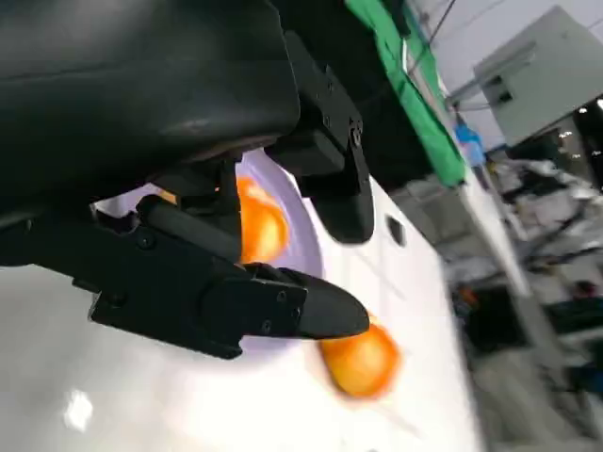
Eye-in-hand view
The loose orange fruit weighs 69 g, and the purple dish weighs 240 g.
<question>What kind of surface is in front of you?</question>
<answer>A shiny white tabletop</answer>
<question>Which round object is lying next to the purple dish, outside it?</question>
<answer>An orange-coloured fruit</answer>
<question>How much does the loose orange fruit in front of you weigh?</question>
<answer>The loose orange fruit weighs 69 g.</answer>
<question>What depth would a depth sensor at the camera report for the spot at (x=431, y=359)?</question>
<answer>53.9 cm.</answer>
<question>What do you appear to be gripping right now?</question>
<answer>Nothing that can be seen</answer>
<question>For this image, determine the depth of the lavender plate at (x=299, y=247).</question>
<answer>36.8 cm.</answer>
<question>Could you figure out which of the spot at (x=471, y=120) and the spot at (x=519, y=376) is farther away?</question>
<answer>The spot at (x=519, y=376).</answer>
